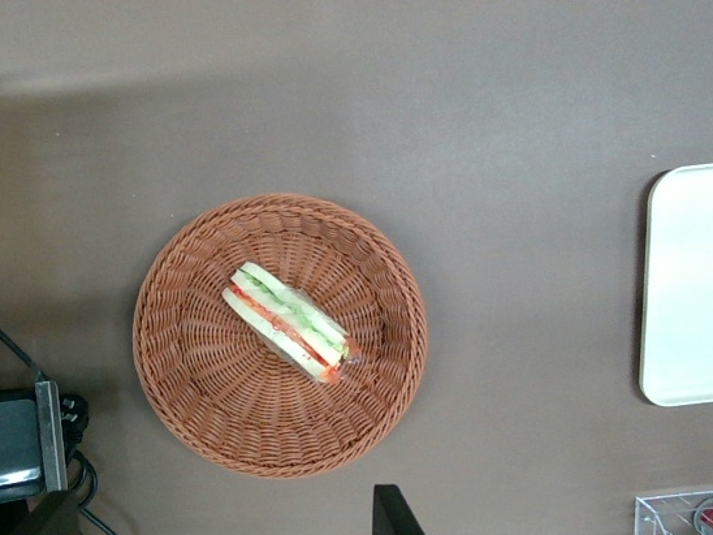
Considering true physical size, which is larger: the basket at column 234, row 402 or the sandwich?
The basket.
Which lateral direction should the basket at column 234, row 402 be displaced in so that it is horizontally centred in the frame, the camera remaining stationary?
Right.
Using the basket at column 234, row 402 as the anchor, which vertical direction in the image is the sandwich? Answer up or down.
Up.
